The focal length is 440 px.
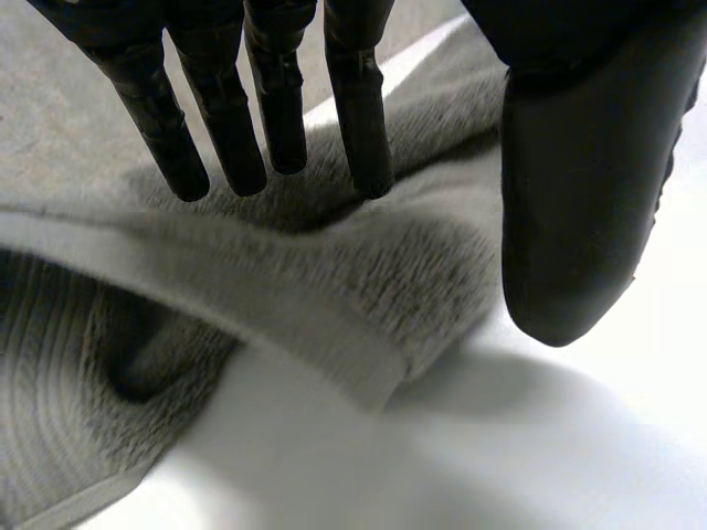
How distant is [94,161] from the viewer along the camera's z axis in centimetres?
56.0

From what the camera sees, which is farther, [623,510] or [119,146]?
[119,146]

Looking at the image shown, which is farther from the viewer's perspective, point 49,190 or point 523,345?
point 49,190

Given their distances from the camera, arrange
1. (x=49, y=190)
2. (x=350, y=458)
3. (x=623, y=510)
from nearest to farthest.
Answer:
(x=623, y=510) → (x=350, y=458) → (x=49, y=190)

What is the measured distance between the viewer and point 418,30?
892 mm

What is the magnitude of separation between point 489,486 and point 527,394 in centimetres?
5.1

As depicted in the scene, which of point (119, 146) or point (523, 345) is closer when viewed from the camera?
point (523, 345)

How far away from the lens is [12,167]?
509 mm

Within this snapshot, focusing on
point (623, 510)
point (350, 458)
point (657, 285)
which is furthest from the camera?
point (657, 285)

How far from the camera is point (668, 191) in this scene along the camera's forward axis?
1.050 feet

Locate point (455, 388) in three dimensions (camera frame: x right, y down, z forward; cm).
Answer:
(5.3, 6.3, 22.9)

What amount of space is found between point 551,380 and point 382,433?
90mm

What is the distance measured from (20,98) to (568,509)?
65.4 centimetres

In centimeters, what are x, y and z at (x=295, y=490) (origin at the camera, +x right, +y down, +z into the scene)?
(-2.8, 10.6, 20.5)

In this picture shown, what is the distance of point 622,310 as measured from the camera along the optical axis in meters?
0.24

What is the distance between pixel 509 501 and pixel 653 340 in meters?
0.12

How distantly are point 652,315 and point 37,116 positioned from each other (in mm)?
648

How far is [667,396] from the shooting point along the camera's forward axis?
0.653ft

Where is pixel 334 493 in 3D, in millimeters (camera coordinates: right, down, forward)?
(-9, 104, 200)

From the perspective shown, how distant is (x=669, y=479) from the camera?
17.2 centimetres

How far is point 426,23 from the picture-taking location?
0.91 m

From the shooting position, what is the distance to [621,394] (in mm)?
205

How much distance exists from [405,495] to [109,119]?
588mm
